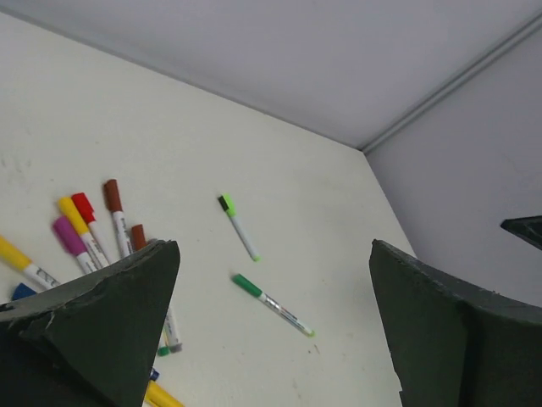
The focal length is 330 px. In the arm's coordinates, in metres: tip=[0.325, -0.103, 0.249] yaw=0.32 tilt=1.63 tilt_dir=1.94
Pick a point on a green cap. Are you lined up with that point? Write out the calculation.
Green cap: at (238, 279)
Spot straight below the gripper: (101, 374)
Offset right in the picture ≈ 0.120 m
Offset up in the picture ≈ 0.136 m
Picture right, in the arm's axes = (cos(yaw), sin(yaw)) = (cos(0.32), sin(0.32)) = (0.949, 0.315)
Picture up, in the arm's axes = (-sin(yaw), cos(yaw)) = (-0.315, 0.949)
Move = offset right * picture right + offset up * picture up = 0.120 * (0.949, 0.315) + 0.136 * (-0.315, 0.949) = (0.071, 0.167) m
Goal = tip + move = (0.325, -0.103) + (0.071, 0.167) = (0.396, 0.064) m
Distance to move = sqrt(0.071^2 + 0.167^2) = 0.181 m
Lined up (within 0.02 m)? 0.181 >= 0.02, so no
